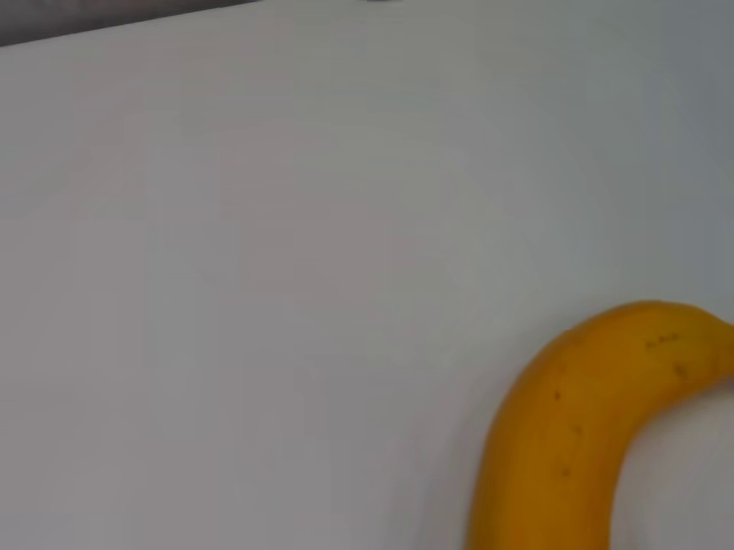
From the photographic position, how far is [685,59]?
0.312 metres

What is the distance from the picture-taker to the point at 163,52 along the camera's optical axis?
342 mm

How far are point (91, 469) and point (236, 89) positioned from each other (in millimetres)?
183

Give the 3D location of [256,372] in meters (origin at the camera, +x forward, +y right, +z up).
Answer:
(0.226, -0.033, -0.031)

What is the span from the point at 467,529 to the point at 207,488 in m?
0.074

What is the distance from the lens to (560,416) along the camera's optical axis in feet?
0.599

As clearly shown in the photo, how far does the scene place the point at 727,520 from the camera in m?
0.192

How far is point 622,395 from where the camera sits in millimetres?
188

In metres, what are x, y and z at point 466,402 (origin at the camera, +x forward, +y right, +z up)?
(0.216, 0.033, -0.039)

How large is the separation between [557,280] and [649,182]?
62 mm

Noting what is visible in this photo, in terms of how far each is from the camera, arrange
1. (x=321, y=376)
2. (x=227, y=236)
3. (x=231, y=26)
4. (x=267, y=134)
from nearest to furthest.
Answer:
(x=321, y=376)
(x=227, y=236)
(x=267, y=134)
(x=231, y=26)

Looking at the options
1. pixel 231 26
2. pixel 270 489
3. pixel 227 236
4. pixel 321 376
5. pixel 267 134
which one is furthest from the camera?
pixel 231 26

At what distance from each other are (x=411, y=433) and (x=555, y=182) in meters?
0.121

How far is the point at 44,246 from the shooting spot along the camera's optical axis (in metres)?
0.267

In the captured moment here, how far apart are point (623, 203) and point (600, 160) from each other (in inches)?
0.94

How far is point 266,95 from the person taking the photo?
0.316 m

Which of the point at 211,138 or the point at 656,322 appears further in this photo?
the point at 211,138

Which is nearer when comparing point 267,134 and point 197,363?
point 197,363

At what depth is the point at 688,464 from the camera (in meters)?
0.202

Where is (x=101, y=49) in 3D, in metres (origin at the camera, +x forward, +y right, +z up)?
(0.347, -0.127, 0.112)

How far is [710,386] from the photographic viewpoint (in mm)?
207

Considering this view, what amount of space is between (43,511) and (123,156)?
0.152m

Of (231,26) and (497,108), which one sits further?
(231,26)
